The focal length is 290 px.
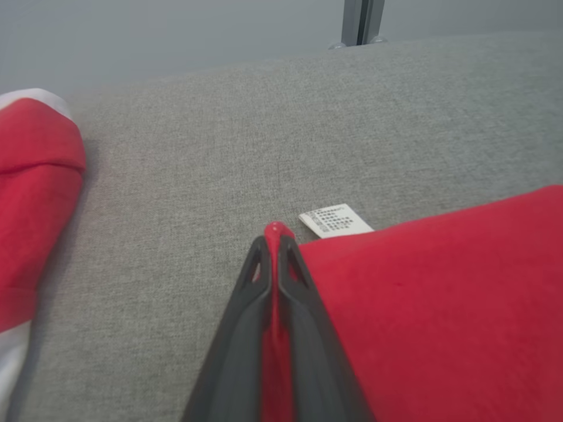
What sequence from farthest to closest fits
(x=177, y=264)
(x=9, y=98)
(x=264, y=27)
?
(x=264, y=27) → (x=9, y=98) → (x=177, y=264)

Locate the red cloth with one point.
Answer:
[462,292]

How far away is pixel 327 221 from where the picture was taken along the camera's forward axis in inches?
5.33

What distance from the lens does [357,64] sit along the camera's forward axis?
24.1 cm

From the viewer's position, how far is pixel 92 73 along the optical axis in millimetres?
518

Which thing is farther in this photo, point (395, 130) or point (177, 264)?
point (395, 130)

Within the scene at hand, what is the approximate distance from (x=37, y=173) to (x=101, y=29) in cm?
45.8

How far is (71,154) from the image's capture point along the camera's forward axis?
0.16m

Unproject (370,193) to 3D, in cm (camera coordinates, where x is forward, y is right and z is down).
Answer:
(14.8, 4.6, -0.9)

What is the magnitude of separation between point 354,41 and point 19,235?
0.57 meters

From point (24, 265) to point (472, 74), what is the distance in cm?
29.5

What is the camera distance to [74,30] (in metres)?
0.46

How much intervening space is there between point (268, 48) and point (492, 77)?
1.321 feet

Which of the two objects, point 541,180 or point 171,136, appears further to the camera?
point 171,136

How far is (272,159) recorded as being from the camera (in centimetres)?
17.0

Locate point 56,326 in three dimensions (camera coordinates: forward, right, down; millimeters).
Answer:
(120, -98, 50)

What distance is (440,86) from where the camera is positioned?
0.20m

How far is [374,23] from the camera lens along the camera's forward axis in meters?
0.51
